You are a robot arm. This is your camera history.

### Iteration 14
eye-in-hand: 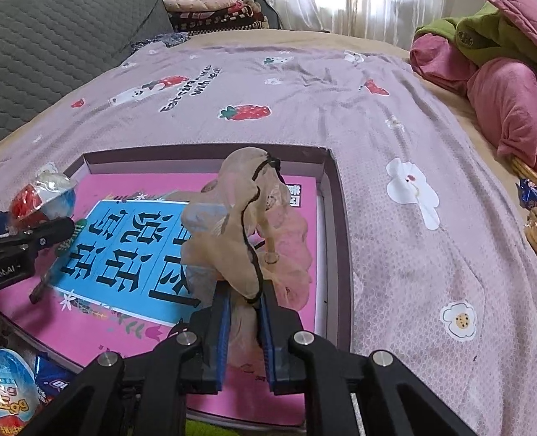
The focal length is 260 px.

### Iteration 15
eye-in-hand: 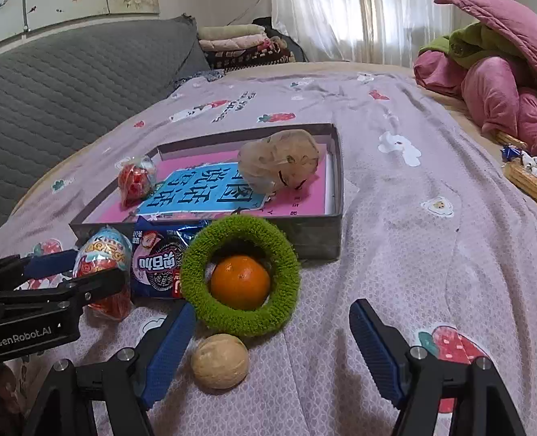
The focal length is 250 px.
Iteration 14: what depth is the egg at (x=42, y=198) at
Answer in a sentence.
Along the camera's viewing axis, the egg at (x=42, y=198) is 140 millimetres out.
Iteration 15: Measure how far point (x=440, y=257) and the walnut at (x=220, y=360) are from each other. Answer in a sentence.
A straight line from point (x=440, y=257) to the walnut at (x=220, y=360) would be 174 millimetres long.
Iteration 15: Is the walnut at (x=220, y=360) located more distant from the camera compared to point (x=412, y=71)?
no
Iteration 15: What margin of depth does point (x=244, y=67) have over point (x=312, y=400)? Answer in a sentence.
The distance from the camera to point (x=244, y=67) exceeds that to point (x=312, y=400) by 1614 millimetres.
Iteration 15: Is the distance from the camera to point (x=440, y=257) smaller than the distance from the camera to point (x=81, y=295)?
no
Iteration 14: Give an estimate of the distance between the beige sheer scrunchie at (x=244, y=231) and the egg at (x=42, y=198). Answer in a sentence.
Taking depth into account, the beige sheer scrunchie at (x=244, y=231) and the egg at (x=42, y=198) are 165 millimetres apart.
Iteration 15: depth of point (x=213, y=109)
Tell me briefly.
The depth at point (x=213, y=109) is 603 millimetres.
